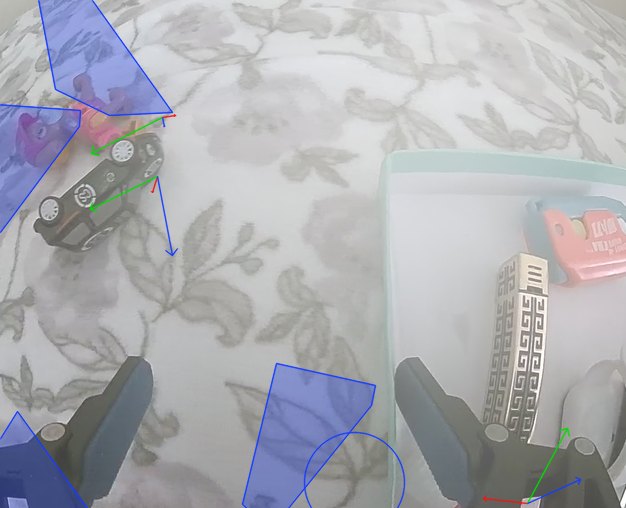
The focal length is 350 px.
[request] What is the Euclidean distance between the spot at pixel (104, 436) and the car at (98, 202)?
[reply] Approx. 102 mm
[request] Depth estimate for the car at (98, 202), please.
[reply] Approx. 128 mm
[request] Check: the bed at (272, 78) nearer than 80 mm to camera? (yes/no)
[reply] No
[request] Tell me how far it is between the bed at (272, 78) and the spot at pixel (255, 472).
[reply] Approx. 184 mm
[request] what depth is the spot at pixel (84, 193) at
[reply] Approx. 126 mm
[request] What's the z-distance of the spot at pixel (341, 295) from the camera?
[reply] Approx. 137 mm
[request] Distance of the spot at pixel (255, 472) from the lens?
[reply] Approx. 115 mm
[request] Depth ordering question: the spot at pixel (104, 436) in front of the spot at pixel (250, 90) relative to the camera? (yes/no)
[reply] Yes
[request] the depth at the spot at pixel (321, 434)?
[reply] Approx. 120 mm
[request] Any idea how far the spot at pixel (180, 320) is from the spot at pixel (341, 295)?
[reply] Approx. 67 mm
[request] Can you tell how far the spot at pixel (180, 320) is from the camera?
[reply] Approx. 135 mm
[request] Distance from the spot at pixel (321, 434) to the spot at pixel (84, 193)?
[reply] Approx. 140 mm
